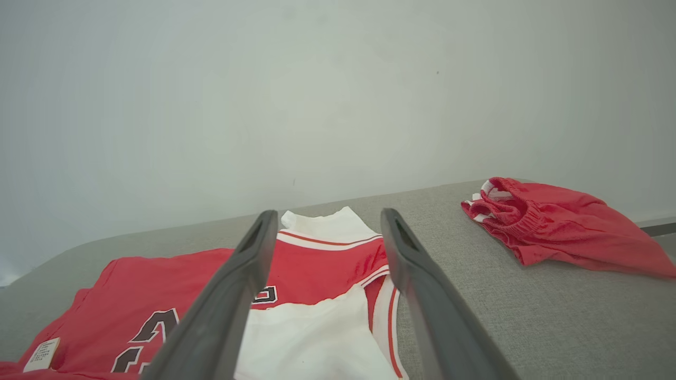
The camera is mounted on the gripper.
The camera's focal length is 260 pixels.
What's the depth of the spot at pixel <335, 272> in this frame? Answer in a sentence.
It's roughly 11.6 inches from the lens.
dist the spot at pixel <454, 165> to the spot at pixel <65, 366>? Tell me briefly.
29.7 inches or so.
Depth check: which is nearer the camera, the spot at pixel <189, 217> or the spot at pixel <391, 231>? Answer in a sentence.
The nearer one is the spot at pixel <391, 231>.
Depth estimate for the spot at pixel <454, 165>, please. Tell me briefly.
25.8 inches or so.
Please report the distance between the lens and the spot at pixel <394, 319>. Tell me briefly.
Looks like 9.5 inches.
Determine whether the spot at pixel <65, 366> is positioned at a distance of less than 20 inches from the camera.
Yes
From this vantage point, how far off is the spot at pixel <179, 333>? Answer in a sentence.
The depth is 2.3 inches.
Distance from the spot at pixel <391, 231> to the spot at pixel <189, 217>? Tell me briefly.
Somewhere around 31.0 inches.
